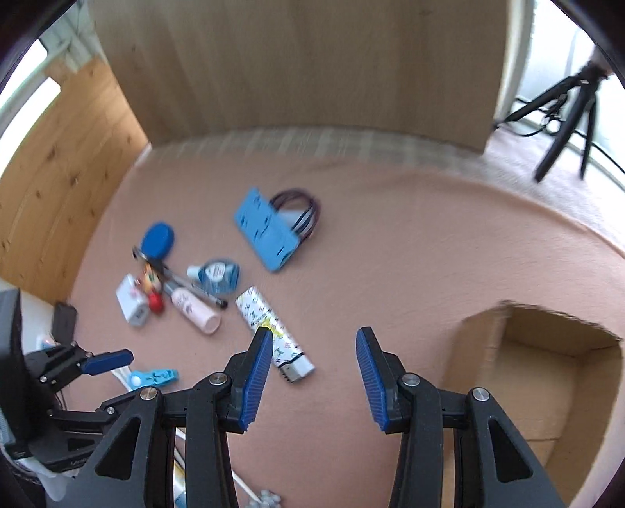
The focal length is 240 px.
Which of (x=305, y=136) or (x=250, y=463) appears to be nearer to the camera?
(x=250, y=463)

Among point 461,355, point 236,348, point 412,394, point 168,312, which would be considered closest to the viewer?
point 412,394

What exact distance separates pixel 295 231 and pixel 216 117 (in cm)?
24.1

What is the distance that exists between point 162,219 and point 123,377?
0.195 meters

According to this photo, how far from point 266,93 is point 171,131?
0.646 feet

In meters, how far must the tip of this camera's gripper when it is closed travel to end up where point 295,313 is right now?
0.055

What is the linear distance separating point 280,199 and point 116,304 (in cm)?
24.4

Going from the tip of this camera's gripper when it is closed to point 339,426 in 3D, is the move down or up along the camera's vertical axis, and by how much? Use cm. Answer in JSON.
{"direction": "down", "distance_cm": 7.6}

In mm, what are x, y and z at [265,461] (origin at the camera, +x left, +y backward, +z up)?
(38, -142, -151)

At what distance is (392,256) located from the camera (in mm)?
183

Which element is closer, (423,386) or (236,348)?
(423,386)

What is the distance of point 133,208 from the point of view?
28.4 cm

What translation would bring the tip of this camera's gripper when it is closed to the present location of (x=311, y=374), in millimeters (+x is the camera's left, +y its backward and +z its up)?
(3, -34, -40)

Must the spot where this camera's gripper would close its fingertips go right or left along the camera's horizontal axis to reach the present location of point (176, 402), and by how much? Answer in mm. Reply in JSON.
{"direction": "left", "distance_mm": 48}

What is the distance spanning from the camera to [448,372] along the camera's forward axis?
0.143 metres

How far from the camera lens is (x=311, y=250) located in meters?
0.198

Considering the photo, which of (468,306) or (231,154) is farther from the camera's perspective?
(231,154)

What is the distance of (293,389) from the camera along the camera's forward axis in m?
0.161

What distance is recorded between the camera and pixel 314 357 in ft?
0.549

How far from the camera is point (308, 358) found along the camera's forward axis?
168mm

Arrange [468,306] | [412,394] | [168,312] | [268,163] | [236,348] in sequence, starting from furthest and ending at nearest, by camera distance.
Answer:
[268,163], [168,312], [236,348], [468,306], [412,394]

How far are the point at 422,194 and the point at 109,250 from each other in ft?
1.361

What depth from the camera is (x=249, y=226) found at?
0.684 ft

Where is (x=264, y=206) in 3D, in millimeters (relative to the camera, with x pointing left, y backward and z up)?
(43, -199, 53)

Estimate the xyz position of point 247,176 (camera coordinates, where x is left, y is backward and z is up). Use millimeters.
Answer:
(74, -247, 103)

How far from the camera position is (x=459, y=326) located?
15.4 cm

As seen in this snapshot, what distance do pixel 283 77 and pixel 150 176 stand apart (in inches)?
10.17
